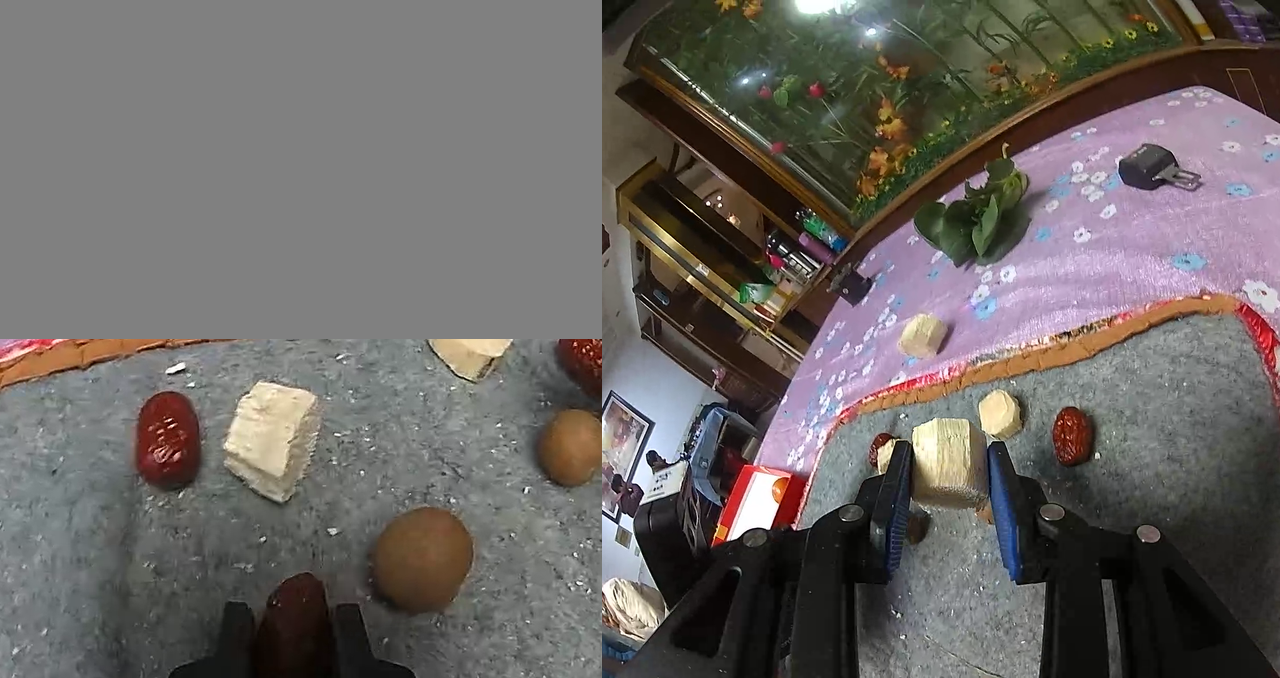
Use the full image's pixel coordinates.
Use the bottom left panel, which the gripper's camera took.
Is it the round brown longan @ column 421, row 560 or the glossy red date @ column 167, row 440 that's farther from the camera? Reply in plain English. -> Depth comparison of the round brown longan @ column 421, row 560 and the glossy red date @ column 167, row 440: the farther is the glossy red date.
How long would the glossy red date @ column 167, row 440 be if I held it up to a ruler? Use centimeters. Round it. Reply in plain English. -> Measured along its longest side, the glossy red date @ column 167, row 440 is about 3 cm.
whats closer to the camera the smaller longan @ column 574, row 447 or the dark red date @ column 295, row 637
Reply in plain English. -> In the comparison between the smaller longan @ column 574, row 447 and the dark red date @ column 295, row 637, the closer to the camera is the dark red date.
